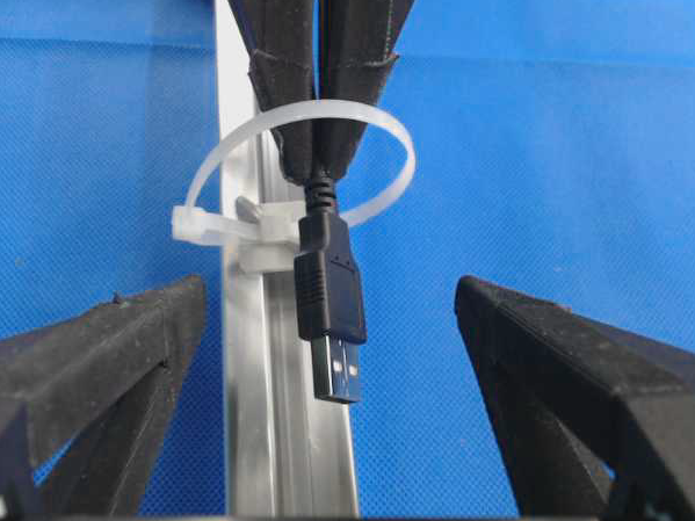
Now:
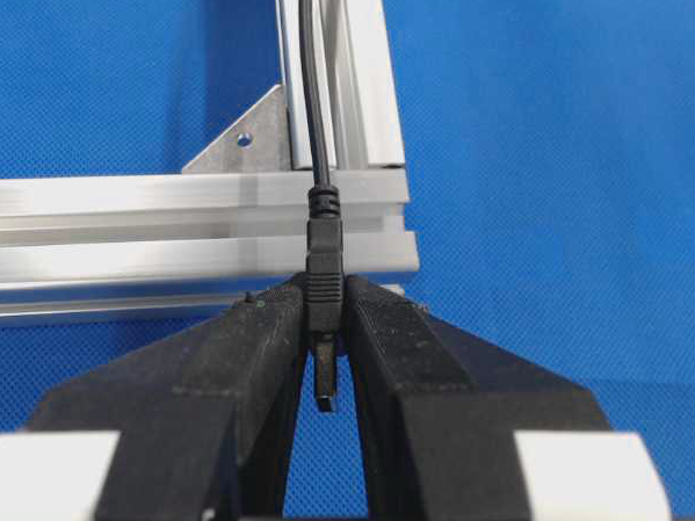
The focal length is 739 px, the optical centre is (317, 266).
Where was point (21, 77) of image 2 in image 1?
out of view
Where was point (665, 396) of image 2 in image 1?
out of view
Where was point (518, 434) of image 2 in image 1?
moved
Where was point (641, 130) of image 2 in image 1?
out of view
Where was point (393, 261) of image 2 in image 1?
out of view
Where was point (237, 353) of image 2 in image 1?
on the gripper
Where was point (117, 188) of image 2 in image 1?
out of view
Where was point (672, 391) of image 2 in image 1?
out of view
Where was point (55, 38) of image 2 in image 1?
out of view
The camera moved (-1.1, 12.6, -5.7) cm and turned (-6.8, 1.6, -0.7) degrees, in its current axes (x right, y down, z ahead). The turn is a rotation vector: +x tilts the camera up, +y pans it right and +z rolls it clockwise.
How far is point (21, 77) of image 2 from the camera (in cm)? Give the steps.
Match in image 1: out of view, so can't triangulate
Estimated depth: about 22.4 cm
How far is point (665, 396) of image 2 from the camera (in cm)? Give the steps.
Match in image 1: out of view, so can't triangulate
Estimated depth: about 20.9 cm
